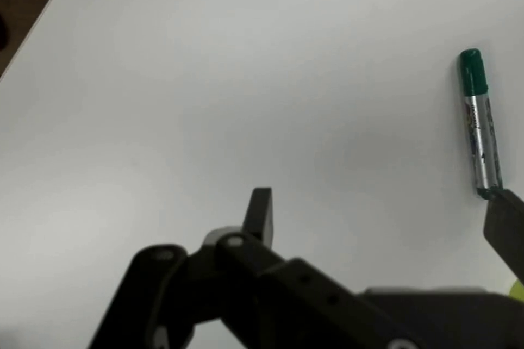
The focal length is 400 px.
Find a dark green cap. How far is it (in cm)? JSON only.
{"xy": [472, 75], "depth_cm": 29.9}
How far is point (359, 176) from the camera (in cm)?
34.1
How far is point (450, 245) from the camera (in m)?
0.351
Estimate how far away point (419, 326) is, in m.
0.083
